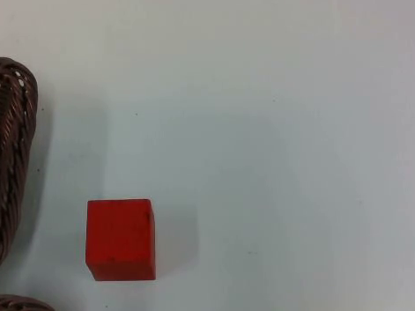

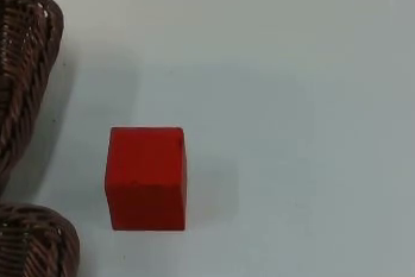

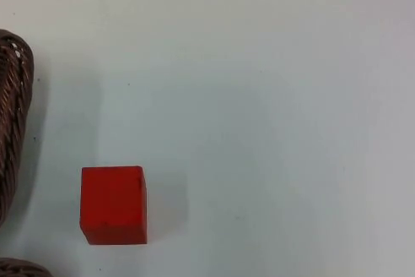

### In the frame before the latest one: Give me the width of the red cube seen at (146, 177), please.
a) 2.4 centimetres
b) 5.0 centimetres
b)

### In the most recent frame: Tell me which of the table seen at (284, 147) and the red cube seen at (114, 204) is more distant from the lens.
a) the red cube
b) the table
b)

